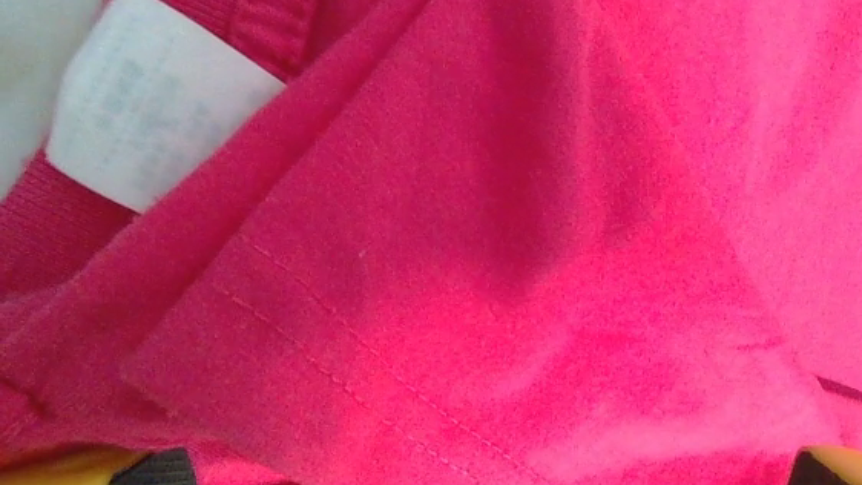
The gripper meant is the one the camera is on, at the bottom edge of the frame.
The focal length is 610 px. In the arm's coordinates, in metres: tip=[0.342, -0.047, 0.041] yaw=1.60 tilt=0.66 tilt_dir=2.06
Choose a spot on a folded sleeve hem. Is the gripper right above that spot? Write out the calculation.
Folded sleeve hem: at (427, 432)
Spot straight below the gripper: (416, 417)
Gap right in the picture ≈ 0.002 m
Gap up in the picture ≈ -0.003 m
Picture right, in the arm's axes = (cos(yaw), sin(yaw)) = (cos(1.60), sin(1.60)) = (-0.029, 1.000)
Picture up, in the arm's axes = (-sin(yaw), cos(yaw)) = (-1.000, -0.029)
Move = gap right * picture right + gap up * picture up = 0.002 * (-0.029, 1.000) + (-0.003) * (-1.000, -0.029) = (0.003, 0.002) m
Goal = tip + move = (0.342, -0.047) + (0.003, 0.002) = (0.345, -0.045) m
Distance to move = sqrt(0.003^2 + 0.002^2) = 0.004 m
Lined up (within 0.02 m)? 0.004 < 0.02, so yes
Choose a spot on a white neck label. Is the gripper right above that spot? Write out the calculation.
White neck label: at (154, 100)
Spot straight below the gripper: (416, 417)
Gap right in the picture ≈ -0.038 m
Gap up in the picture ≈ 0.056 m
Picture right, in the arm's axes = (cos(yaw), sin(yaw)) = (cos(1.60), sin(1.60)) = (-0.029, 1.000)
Picture up, in the arm's axes = (-sin(yaw), cos(yaw)) = (-1.000, -0.029)
Move = gap right * picture right + gap up * picture up = -0.038 * (-0.029, 1.000) + 0.056 * (-1.000, -0.029) = (-0.055, -0.040) m
Goal = tip + move = (0.342, -0.047) + (-0.055, -0.040) = (0.287, -0.087) m
Distance to move = sqrt((-0.055)^2 + (-0.040)^2) = 0.068 m
Lined up (within 0.02 m)? 0.068 >= 0.02, so no
